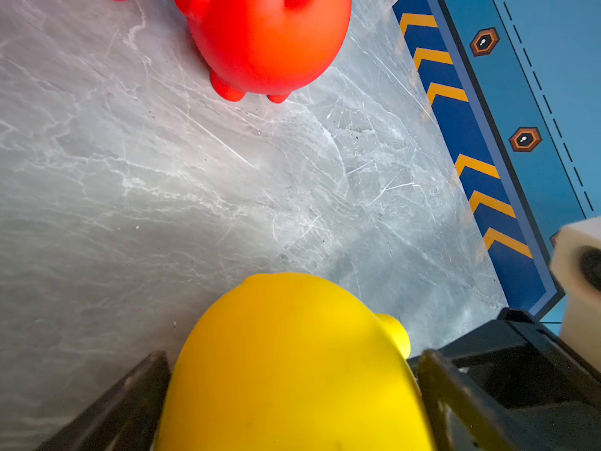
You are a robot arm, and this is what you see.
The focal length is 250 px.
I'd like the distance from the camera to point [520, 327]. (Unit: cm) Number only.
15.7

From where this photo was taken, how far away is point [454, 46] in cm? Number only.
53.4

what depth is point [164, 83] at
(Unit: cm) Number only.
16.4

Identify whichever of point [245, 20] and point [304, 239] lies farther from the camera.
point [304, 239]

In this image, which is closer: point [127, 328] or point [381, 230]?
point [127, 328]

